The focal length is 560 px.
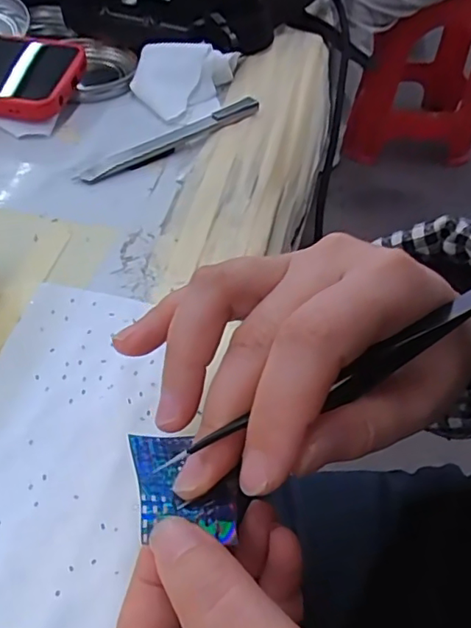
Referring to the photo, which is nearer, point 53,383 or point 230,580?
point 230,580

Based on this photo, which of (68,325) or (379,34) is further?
(379,34)

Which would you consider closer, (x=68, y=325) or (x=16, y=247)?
(x=68, y=325)

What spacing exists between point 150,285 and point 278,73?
0.787 feet

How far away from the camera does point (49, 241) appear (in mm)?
295

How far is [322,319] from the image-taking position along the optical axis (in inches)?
5.90

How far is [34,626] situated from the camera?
0.156 m

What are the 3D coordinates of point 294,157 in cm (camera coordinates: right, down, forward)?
(3.3, -9.4, 37.4)

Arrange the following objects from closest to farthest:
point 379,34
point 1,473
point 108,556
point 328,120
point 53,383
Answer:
point 108,556 < point 1,473 < point 53,383 < point 328,120 < point 379,34

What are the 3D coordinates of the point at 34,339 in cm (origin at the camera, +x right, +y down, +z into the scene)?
(-9.1, 1.2, 24.3)

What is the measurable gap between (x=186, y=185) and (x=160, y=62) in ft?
0.408

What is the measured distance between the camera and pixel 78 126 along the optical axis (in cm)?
38.4

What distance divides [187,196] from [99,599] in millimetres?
227

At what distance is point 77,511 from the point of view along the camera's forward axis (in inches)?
7.34

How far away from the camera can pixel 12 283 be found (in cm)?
26.8

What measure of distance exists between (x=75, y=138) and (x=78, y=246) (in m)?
0.108

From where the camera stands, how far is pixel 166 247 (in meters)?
0.296

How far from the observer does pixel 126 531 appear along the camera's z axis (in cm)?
18.2

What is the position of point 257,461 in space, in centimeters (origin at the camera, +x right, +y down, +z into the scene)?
(0.5, 4.0, 14.6)

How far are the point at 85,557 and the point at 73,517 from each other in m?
0.016

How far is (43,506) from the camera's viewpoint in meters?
0.187

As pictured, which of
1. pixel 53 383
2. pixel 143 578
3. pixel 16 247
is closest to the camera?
pixel 143 578

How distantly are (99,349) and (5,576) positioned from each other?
0.103 meters
